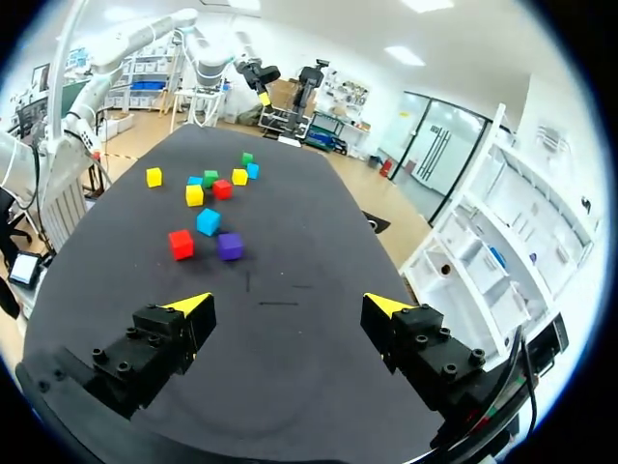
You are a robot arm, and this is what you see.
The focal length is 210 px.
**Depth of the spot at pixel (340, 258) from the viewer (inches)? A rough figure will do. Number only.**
15

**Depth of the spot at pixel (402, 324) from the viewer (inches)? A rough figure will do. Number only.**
3

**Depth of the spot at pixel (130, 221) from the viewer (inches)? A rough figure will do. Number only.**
11

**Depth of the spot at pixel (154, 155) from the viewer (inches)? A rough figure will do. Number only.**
18

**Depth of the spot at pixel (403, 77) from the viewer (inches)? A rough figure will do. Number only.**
135

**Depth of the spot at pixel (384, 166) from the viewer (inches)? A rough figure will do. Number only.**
167

